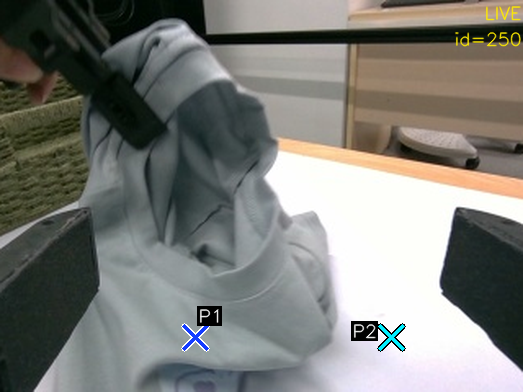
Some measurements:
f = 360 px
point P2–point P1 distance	12.9 centimeters
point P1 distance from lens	18.1 centimeters
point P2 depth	23.2 centimeters
